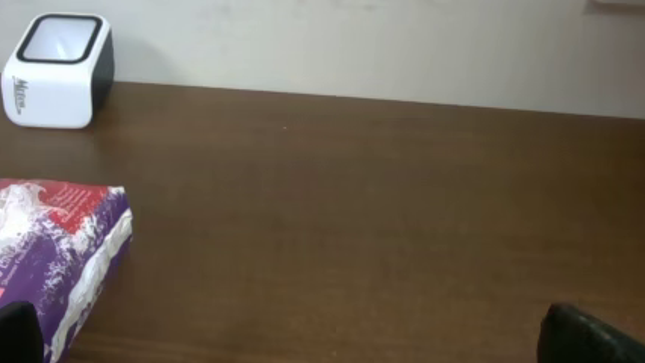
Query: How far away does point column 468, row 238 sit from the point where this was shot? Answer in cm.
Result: It's about 40.8 centimetres away.
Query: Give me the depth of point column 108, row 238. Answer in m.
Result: Depth: 0.305 metres.
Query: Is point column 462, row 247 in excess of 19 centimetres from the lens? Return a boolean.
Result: true
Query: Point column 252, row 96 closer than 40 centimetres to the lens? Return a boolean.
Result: false
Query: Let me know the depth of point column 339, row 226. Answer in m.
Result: About 0.402 metres from the camera.
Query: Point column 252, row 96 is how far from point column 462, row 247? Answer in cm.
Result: ~32.7 centimetres
